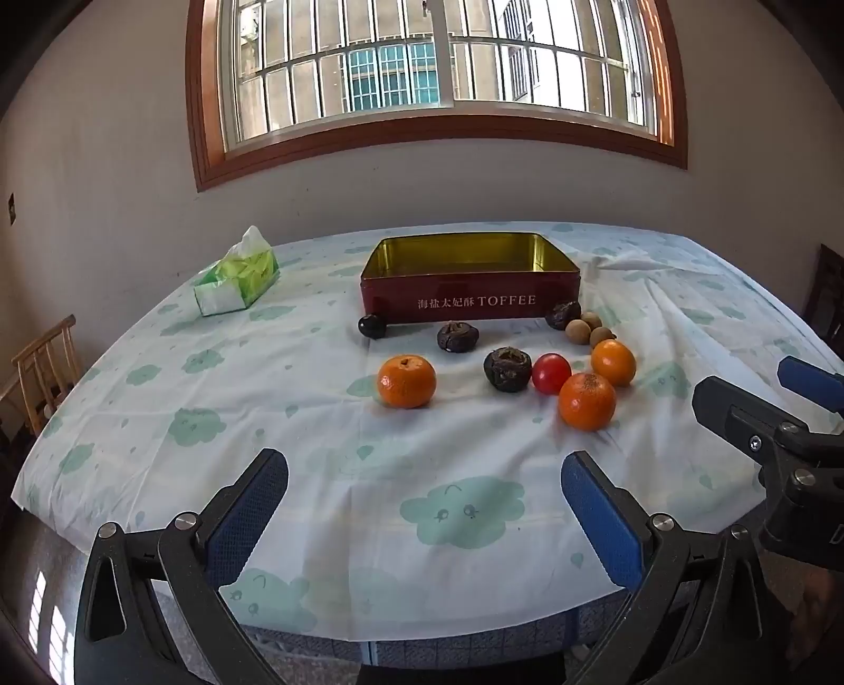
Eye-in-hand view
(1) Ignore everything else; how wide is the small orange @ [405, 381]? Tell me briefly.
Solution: Roughly 49 mm.
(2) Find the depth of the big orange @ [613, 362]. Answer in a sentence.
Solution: That's 229 mm.
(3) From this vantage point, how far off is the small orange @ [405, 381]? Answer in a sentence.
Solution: I'd say 252 mm.
